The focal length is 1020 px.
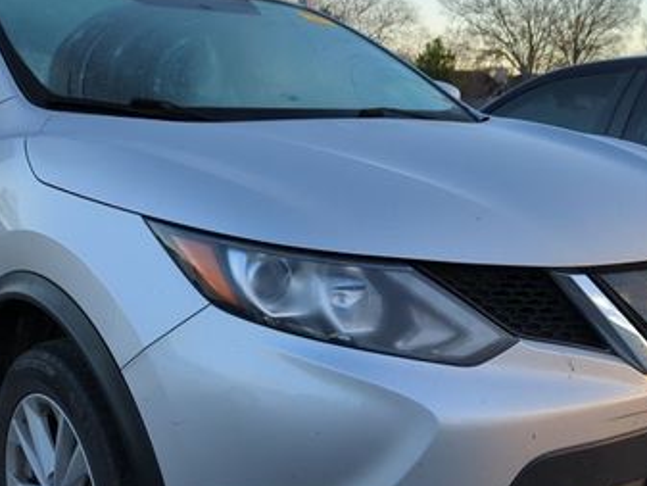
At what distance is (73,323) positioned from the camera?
2140 mm

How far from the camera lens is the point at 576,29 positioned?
65.3m

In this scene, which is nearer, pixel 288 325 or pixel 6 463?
pixel 288 325

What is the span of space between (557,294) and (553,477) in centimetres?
34

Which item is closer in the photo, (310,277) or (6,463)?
(310,277)

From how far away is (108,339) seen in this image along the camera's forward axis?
2052 mm

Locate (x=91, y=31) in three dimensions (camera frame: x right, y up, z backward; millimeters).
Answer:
(-674, 610, -3018)

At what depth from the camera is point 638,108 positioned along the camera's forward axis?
499 centimetres

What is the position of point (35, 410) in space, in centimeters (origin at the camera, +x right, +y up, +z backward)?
(-68, -39, -237)

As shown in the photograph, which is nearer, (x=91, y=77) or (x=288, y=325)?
(x=288, y=325)

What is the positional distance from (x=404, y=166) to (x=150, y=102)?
0.84 meters

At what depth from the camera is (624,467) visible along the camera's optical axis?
1.93 m

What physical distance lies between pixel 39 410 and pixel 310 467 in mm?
848

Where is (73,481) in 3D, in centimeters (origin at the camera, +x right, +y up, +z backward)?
(-56, -53, -224)

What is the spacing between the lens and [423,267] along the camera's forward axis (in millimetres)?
1881

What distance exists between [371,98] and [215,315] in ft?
4.82

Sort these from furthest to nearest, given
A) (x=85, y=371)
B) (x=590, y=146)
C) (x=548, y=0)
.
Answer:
(x=548, y=0), (x=590, y=146), (x=85, y=371)

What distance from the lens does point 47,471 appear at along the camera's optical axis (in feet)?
7.70

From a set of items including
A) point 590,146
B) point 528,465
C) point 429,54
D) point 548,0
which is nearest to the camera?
point 528,465

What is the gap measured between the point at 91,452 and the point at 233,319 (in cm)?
49

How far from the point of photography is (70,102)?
2.65 meters

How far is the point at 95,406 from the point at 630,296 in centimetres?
111

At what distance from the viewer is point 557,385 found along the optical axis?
1.85 m
